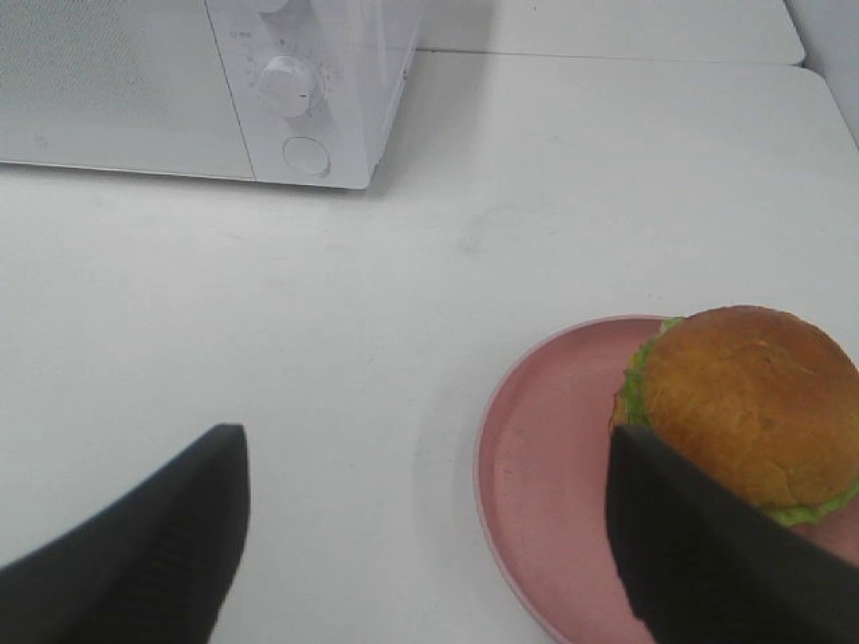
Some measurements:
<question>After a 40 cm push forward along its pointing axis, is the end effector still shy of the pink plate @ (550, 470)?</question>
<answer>no</answer>
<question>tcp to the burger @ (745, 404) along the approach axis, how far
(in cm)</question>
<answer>16</answer>
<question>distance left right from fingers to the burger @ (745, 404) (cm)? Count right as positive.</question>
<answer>14</answer>
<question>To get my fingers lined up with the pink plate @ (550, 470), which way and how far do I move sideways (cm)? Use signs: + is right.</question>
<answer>7</answer>
